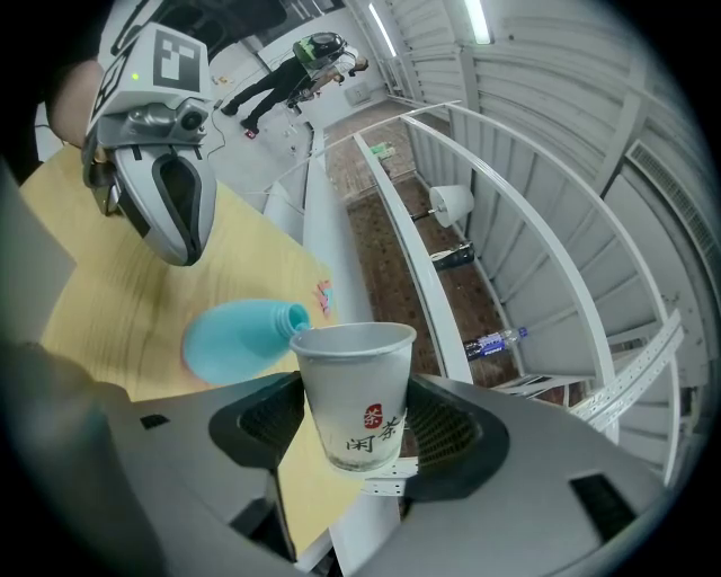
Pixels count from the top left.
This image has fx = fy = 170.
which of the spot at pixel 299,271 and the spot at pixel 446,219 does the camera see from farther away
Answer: The spot at pixel 446,219.
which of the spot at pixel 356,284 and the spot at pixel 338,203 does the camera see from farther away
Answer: The spot at pixel 338,203.
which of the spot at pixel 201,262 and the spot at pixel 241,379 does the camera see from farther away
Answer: The spot at pixel 201,262.
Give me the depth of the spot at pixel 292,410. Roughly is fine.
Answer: Around 8 cm.
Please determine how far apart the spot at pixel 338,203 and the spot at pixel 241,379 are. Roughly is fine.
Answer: Around 157 cm.
